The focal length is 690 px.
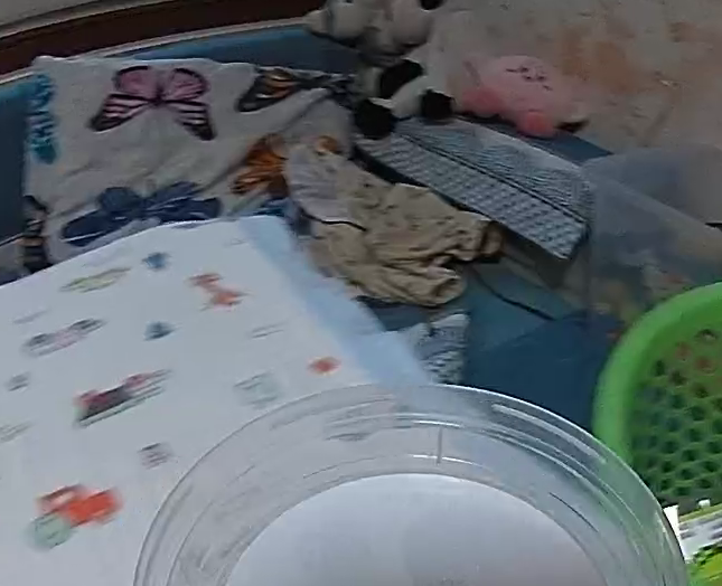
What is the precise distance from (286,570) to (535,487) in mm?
50

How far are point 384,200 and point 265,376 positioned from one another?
2.580 feet

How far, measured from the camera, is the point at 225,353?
39.2 cm

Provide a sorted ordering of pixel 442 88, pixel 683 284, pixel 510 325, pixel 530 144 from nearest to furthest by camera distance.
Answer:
pixel 683 284 < pixel 510 325 < pixel 530 144 < pixel 442 88

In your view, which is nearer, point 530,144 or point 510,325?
point 510,325

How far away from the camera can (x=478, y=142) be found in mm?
1160

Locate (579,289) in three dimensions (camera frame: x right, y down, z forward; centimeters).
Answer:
(32.1, -1.3, 99.2)

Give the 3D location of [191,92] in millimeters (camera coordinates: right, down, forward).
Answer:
(-286, -352, 1126)

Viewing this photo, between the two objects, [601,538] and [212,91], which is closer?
[601,538]

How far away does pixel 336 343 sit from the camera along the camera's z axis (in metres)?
0.396

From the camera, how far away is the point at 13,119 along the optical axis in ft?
3.426

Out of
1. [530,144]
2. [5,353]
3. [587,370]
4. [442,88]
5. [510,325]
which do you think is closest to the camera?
[5,353]

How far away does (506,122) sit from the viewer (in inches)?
47.05

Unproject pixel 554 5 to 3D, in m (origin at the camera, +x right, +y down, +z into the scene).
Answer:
(0.337, -0.546, 1.162)

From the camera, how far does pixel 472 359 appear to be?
895mm

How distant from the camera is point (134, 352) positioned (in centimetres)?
39.6

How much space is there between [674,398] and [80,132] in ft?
3.209

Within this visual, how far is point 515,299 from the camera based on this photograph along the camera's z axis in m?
1.031

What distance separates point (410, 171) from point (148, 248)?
79.0cm

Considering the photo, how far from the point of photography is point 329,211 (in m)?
1.105

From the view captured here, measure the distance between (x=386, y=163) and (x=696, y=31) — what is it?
0.605m

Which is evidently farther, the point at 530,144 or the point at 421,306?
the point at 530,144

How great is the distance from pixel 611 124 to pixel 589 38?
0.162m
